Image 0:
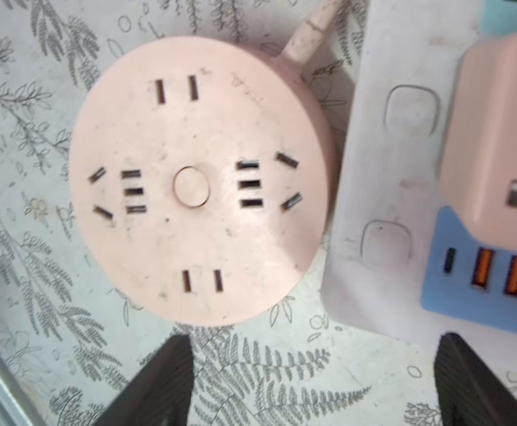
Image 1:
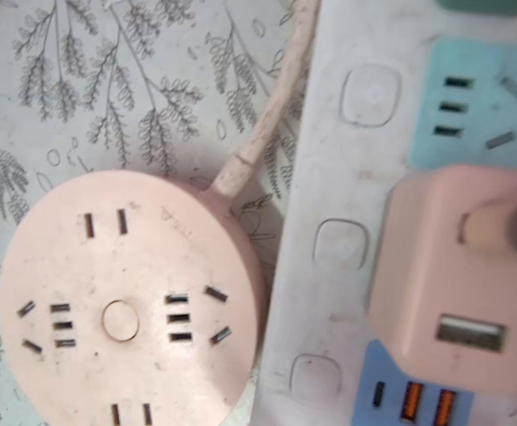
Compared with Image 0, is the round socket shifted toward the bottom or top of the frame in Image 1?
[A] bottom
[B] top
A
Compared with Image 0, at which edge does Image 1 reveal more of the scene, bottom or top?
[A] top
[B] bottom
A
